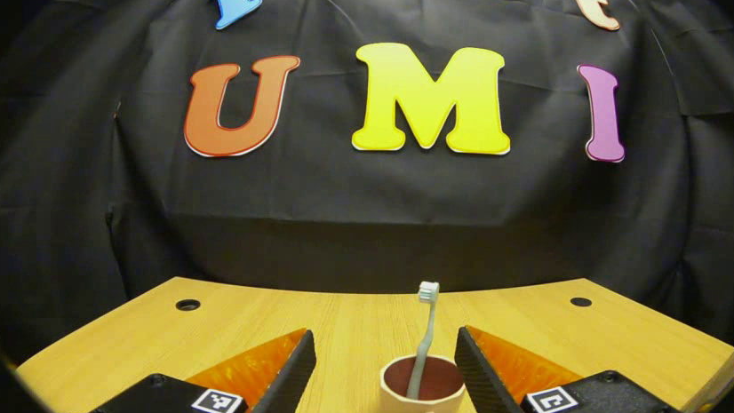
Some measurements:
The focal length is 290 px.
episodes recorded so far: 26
Query: So how far away from us is the surface at 234,309 in this picture?
Result: I'd say 44.6 cm.
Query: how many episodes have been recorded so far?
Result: 26 episodes have been recorded so far.
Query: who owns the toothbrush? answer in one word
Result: unknown
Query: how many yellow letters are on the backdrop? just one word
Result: one
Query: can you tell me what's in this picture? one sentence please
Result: a gripper with orange fingers is over a light wooden table near a cup holding a toothbrush, with colorful letters on a black cloth behind.
Query: Out of the cup at 419,412 and the surface at 248,244, which is closer in?
Result: The cup at 419,412 is in front.
Query: dist the surface at 239,314 to the cup at 419,412?
Result: Around 37.9 cm, point to point.
